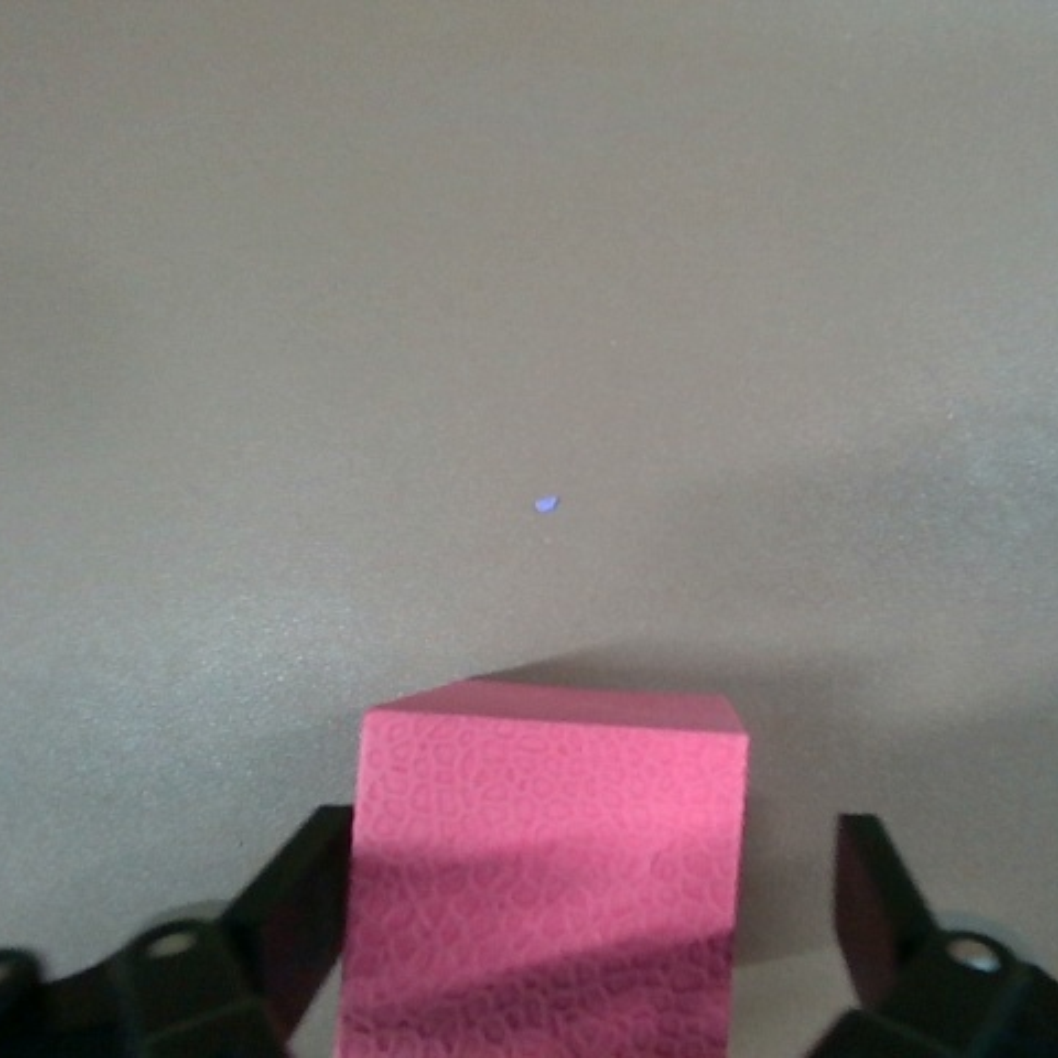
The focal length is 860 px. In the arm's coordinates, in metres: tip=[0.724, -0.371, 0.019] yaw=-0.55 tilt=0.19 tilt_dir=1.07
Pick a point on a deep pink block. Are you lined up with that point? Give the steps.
Deep pink block: at (545, 832)
Where the gripper would land: (599, 861)
Gap right in the image ≈ -0.005 m
Gap up in the image ≈ 0.014 m
Image right, in the arm's axes = (cos(yaw), sin(yaw)) = (cos(-0.55), sin(-0.55)) = (0.853, -0.523)
Image up, in the arm's axes = (-sin(yaw), cos(yaw)) = (0.523, 0.853)
Move = gap right * image right + gap up * image up = -0.005 * (0.853, -0.523) + 0.014 * (0.523, 0.853) = (0.003, 0.015) m
Goal = tip + move = (0.724, -0.371) + (0.003, 0.015) = (0.727, -0.356) m
Distance to move = sqrt(0.003^2 + 0.015^2) = 0.015 m
Lined up (within 0.02 m)? 0.015 < 0.02, so yes
